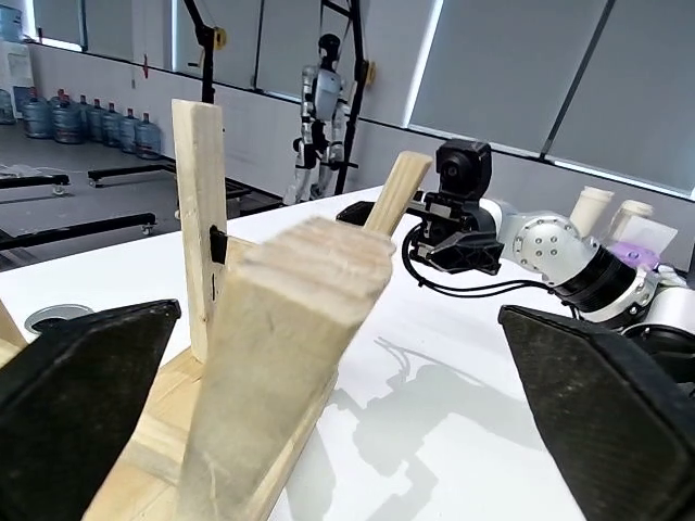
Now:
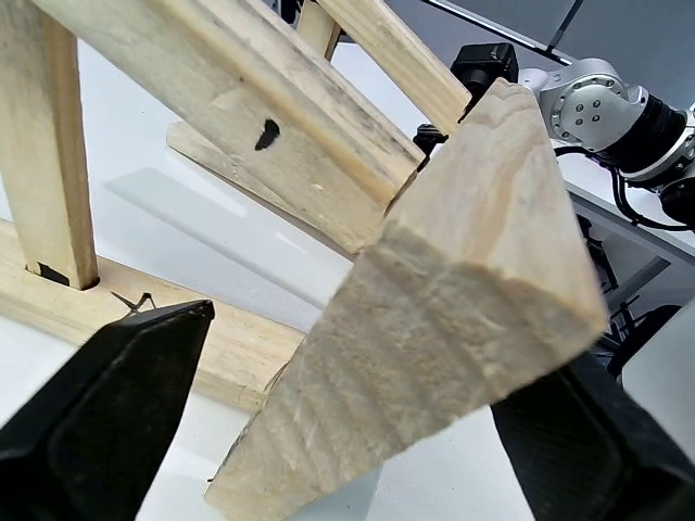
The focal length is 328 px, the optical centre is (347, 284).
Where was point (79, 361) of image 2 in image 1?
on the gripper
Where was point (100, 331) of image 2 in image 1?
on the gripper
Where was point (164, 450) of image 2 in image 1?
on the gripper
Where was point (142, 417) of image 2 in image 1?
on the gripper
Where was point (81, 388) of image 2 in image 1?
on the gripper
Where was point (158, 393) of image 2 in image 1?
on the gripper
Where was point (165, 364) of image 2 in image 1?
on the gripper
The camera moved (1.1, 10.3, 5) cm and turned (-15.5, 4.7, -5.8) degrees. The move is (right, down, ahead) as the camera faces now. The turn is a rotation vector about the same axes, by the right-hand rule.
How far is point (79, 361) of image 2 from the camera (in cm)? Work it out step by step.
In image 1: it moves with the camera, so can't triangulate
Estimated depth: about 6.0 cm
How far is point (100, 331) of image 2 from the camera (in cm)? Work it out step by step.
In image 1: it moves with the camera, so can't triangulate
Estimated depth: about 6.8 cm
